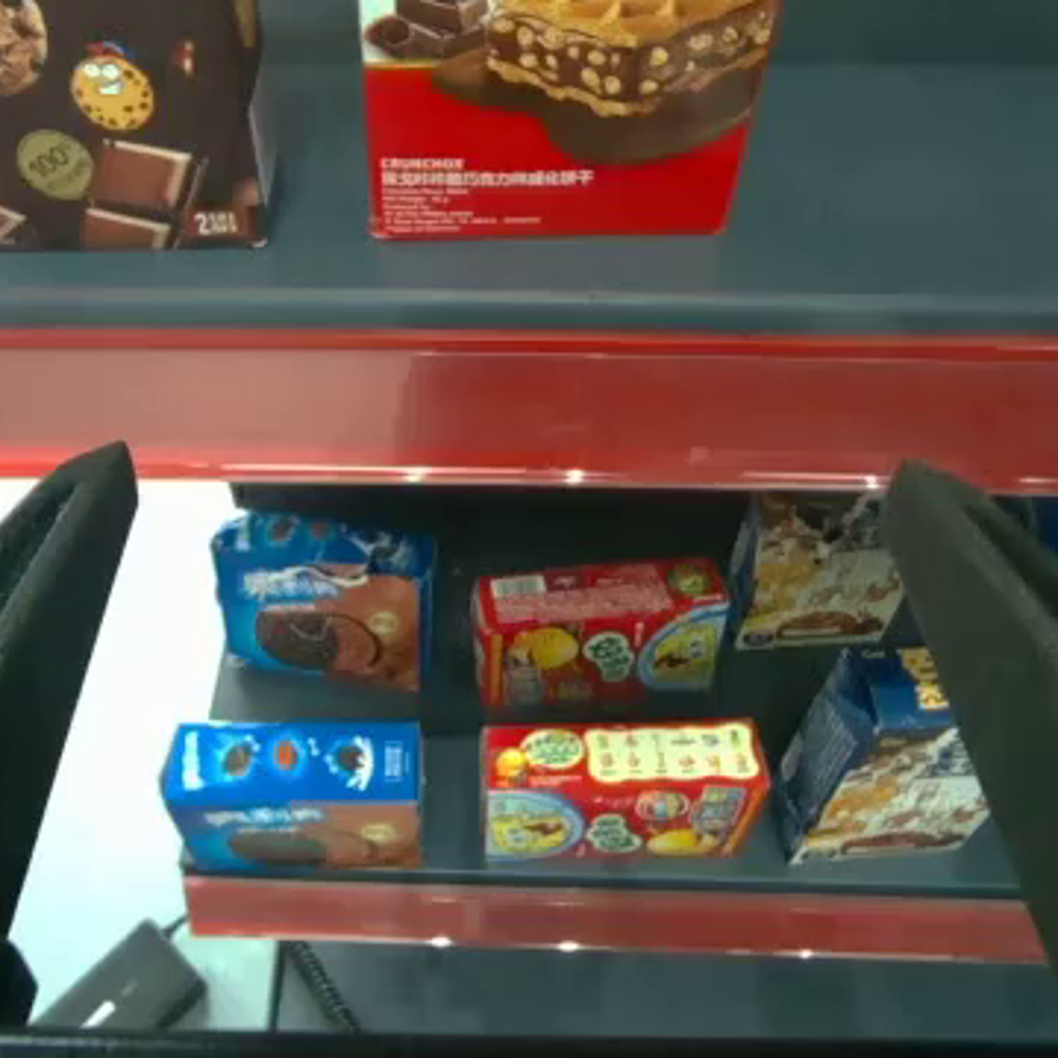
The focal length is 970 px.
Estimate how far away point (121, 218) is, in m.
0.26
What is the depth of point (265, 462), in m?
0.26
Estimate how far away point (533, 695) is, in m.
0.59
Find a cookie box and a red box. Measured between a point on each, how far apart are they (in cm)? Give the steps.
Cookie box: at (603, 792), depth ≈ 49.5 cm
Red box: at (592, 633), depth ≈ 55.1 cm
Offset in the image plane ≈ 7.6 cm
Depth offset = 55.1 − 49.5 = 5.6 cm
Distance = √(offset in the image plane² + depth offset²) = √(7.6² + 5.6²) = 9.4 cm
